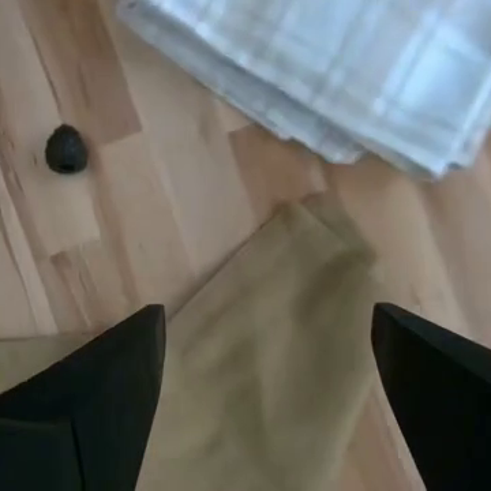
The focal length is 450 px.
If I push the dark berry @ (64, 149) from its left side, will it move toward the centre or away from the centre of the photo?
Toward the centre
If this photo were rotated 90 degrees clockwise, would the dark berry end up nearer the top or bottom?
Top
